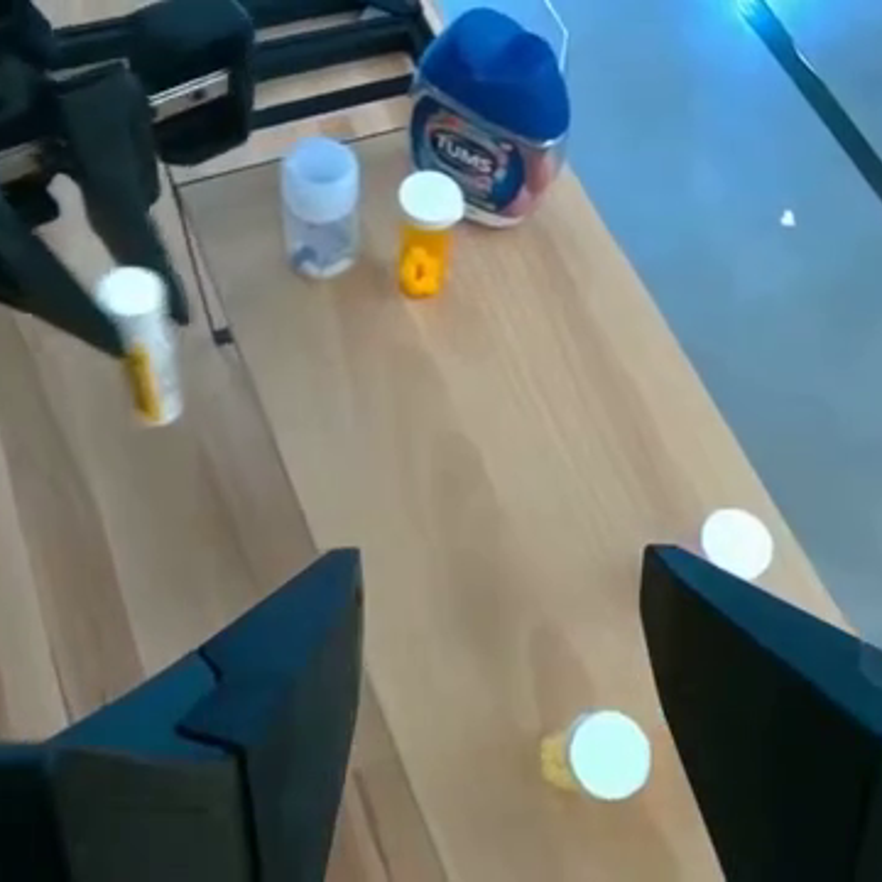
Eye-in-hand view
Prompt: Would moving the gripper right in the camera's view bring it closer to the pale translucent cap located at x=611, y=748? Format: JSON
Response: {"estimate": "yes"}

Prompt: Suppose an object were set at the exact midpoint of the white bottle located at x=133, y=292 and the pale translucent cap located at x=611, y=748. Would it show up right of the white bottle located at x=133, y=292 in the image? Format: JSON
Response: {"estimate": "yes"}

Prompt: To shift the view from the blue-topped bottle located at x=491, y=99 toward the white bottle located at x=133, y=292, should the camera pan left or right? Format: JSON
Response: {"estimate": "left"}

